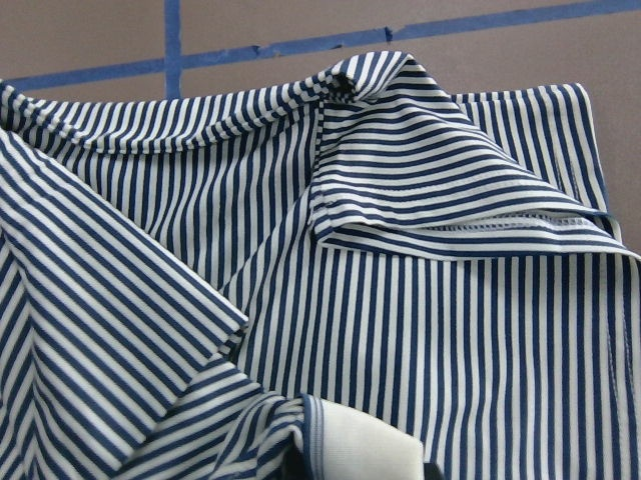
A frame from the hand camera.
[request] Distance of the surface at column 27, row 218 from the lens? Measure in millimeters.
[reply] 203 millimeters
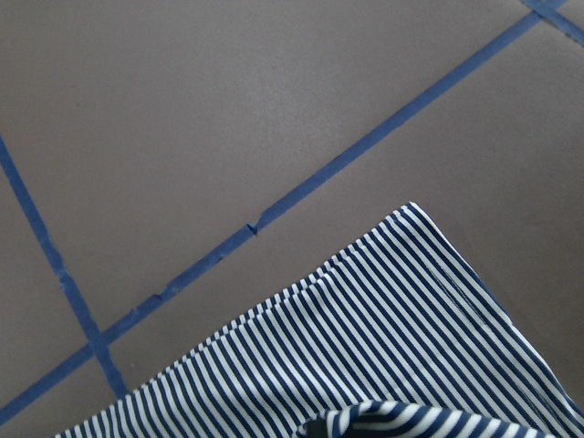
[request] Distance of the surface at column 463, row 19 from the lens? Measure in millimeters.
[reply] 318 millimeters
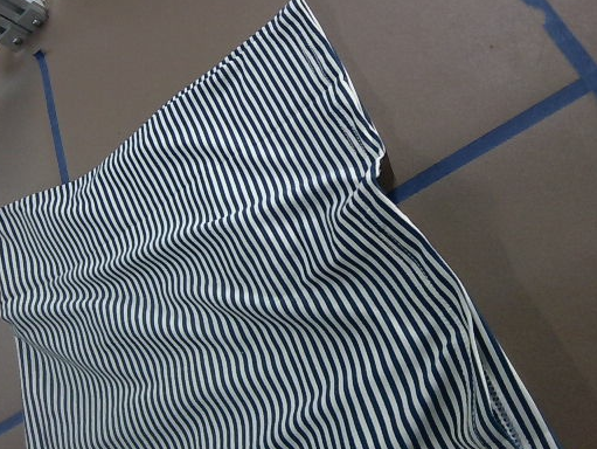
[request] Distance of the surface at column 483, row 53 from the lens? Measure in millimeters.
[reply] 323 millimeters
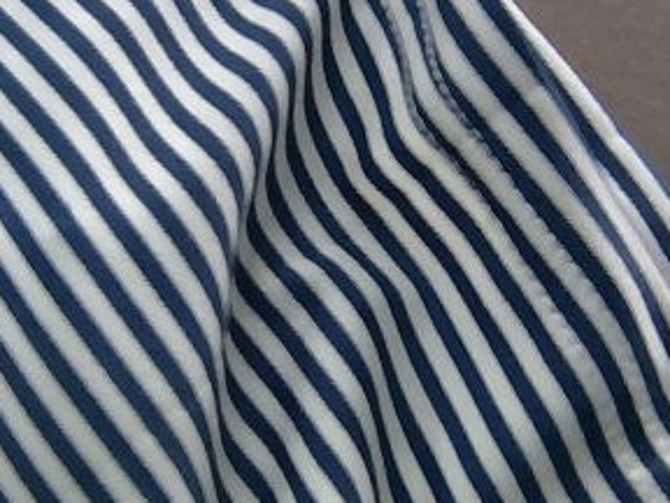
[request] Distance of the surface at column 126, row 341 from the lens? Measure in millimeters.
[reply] 159 millimeters
